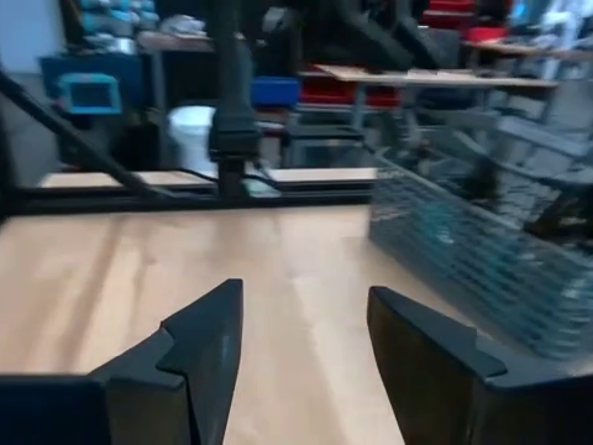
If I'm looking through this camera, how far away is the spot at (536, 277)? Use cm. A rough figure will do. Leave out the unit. 39
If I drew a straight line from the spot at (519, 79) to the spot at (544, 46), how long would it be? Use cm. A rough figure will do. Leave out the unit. 28
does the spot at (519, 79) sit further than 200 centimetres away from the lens yes
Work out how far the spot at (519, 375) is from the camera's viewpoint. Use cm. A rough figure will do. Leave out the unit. 6
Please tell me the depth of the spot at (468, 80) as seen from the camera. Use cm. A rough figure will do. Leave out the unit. 322
